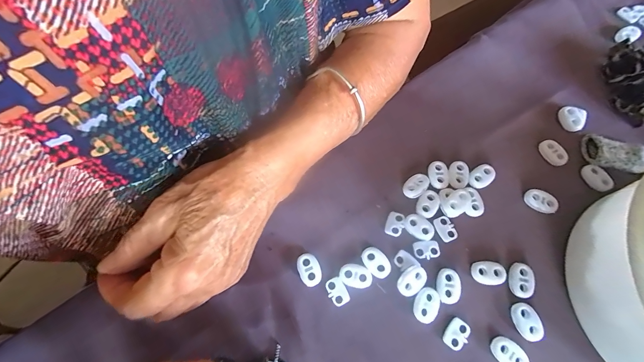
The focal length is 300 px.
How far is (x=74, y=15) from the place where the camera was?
114 mm

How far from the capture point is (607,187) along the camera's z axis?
8.69 inches

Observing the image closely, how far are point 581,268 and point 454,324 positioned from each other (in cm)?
8.7

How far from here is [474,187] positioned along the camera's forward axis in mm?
228

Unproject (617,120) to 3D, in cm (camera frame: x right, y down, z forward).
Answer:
(24.6, -5.0, 24.7)

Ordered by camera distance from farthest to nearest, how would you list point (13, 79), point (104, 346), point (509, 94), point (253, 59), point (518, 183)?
point (509, 94), point (518, 183), point (104, 346), point (253, 59), point (13, 79)

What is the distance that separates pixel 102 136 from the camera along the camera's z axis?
0.146 m

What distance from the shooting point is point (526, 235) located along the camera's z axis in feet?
0.712

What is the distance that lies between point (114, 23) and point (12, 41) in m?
0.034

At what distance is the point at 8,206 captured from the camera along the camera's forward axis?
15.0 centimetres

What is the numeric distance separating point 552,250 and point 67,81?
0.299 meters

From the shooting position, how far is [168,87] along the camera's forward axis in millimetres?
158

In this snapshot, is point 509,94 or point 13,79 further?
point 509,94

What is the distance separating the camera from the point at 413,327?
0.197 m

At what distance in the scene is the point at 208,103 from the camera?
0.572 feet

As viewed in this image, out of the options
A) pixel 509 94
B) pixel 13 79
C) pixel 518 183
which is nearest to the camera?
pixel 13 79

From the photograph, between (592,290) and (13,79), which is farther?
(592,290)

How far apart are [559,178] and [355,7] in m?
0.204

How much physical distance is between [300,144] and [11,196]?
15.2 centimetres

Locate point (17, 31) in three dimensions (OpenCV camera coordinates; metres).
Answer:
(-0.111, -0.054, 0.109)

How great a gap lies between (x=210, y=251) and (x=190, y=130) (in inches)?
2.98

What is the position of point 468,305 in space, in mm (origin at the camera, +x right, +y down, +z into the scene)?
(99, 84, 201)

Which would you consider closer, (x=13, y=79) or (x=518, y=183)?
(x=13, y=79)
